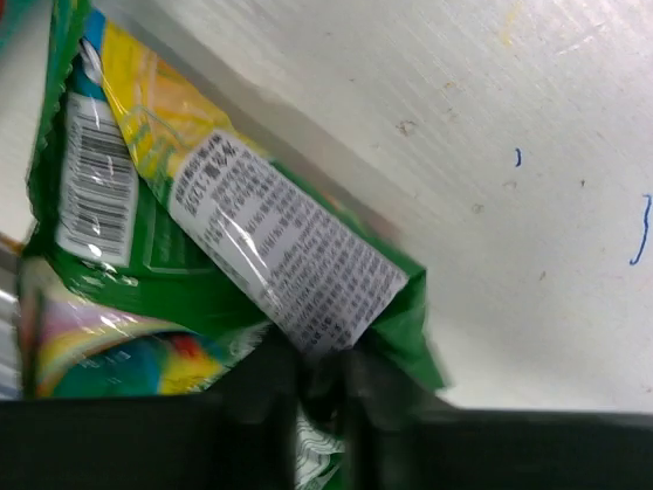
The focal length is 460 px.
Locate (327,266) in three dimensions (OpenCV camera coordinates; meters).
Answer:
(0.000, 0.005, 0.111)

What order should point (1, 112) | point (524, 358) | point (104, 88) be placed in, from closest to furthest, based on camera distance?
1. point (104, 88)
2. point (1, 112)
3. point (524, 358)

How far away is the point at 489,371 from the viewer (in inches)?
6.55

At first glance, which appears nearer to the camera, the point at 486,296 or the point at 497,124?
the point at 497,124

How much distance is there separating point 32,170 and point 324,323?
83 millimetres

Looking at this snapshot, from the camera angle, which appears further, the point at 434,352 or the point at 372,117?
the point at 434,352

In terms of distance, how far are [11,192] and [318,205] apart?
0.103 meters

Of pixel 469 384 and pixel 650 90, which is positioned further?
pixel 469 384

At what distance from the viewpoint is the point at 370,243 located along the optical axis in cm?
11.6

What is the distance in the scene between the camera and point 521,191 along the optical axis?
12.5 cm

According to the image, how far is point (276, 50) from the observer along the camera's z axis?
0.111 metres

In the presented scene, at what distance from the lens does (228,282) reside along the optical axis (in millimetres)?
124

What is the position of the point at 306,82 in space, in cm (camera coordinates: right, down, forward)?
(-0.5, -4.0, 11.4)

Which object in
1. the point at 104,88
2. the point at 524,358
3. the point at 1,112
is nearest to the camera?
the point at 104,88

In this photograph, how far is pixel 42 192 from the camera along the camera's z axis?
0.118m

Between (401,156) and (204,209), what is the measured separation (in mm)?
53

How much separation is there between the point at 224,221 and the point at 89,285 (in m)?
0.044

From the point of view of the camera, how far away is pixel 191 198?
0.109m

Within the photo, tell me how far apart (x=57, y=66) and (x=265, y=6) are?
4.9 centimetres

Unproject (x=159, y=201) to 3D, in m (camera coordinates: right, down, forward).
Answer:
(-0.041, -0.011, 0.114)

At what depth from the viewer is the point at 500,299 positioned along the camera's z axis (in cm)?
14.7

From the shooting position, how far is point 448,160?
0.122 m

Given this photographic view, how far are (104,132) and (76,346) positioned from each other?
60 millimetres
